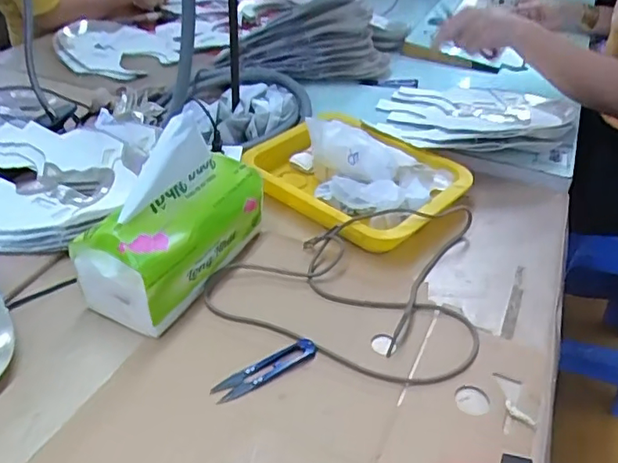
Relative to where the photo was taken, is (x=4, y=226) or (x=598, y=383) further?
(x=598, y=383)

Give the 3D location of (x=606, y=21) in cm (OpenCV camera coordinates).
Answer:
(61.5, -43.4, 115.9)

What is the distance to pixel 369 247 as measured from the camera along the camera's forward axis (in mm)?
636

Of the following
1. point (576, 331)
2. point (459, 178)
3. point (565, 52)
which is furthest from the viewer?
point (576, 331)

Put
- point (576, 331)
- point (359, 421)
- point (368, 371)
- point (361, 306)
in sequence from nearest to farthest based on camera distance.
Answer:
point (359, 421) < point (368, 371) < point (361, 306) < point (576, 331)

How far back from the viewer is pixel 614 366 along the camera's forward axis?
4.048 ft

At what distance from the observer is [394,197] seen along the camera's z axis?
0.63 meters

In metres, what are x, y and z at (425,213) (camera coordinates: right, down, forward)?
(0.131, -0.020, 0.635)

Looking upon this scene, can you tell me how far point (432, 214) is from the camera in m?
0.64

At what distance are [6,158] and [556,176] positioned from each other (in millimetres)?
720

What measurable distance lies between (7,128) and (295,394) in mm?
543

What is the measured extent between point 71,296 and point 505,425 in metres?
0.43

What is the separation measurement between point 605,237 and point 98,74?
0.99m

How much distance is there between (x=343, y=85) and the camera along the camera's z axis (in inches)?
35.92

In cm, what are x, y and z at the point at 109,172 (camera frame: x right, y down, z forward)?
(-24.3, -7.2, 68.5)

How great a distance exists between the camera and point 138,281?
1.611 ft

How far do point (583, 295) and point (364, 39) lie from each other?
0.94m

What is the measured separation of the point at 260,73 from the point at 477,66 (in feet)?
1.29

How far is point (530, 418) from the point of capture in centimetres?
47.3

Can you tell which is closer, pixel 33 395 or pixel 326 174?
pixel 33 395

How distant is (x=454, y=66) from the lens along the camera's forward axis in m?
1.01

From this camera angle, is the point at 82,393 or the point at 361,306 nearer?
the point at 82,393

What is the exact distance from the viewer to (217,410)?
1.564 ft
